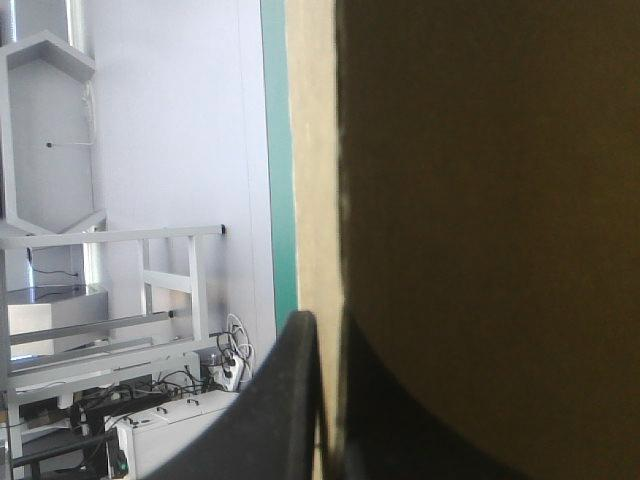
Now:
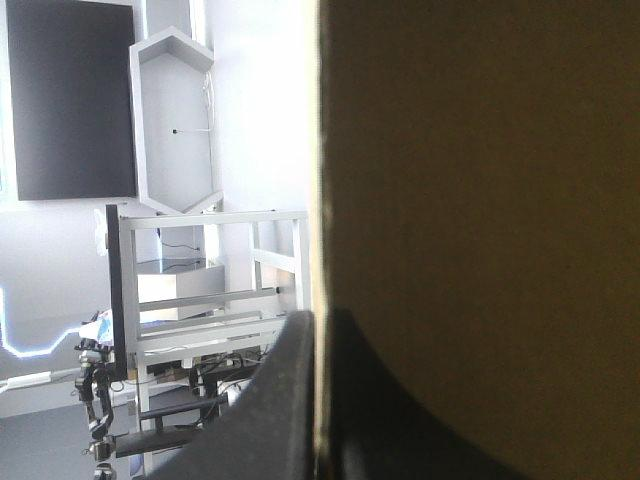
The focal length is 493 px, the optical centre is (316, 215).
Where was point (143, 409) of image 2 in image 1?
[15, 455]
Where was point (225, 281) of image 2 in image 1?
[108, 308]
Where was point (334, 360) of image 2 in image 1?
on the gripper
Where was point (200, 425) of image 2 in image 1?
[84, 468]
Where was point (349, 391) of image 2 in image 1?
on the gripper
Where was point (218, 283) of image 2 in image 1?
[100, 311]
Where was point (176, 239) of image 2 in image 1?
[51, 264]
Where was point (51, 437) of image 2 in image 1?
out of view
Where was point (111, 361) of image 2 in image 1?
out of view
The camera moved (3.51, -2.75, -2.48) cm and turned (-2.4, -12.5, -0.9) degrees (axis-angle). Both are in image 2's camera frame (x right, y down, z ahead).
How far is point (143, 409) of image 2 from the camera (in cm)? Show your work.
Same point in image 1: (15, 455)
Lens distortion: small
Corrected for the turn = (15, 455) rotated by (2.4, 12.5, 0.9) degrees = (148, 405)
Shift in x = 148 - 143 = 5 px, too small to triangulate
Estimated depth ≈ 237.0 cm
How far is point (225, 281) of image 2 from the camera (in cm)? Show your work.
Same point in image 1: (108, 308)
Lens distortion: small
Corrected for the turn = (108, 308) rotated by (2.4, 12.5, 0.9) degrees = (226, 279)
Shift in y = 279 - 281 = -2 px, too small to triangulate
Estimated depth ≈ 412.8 cm
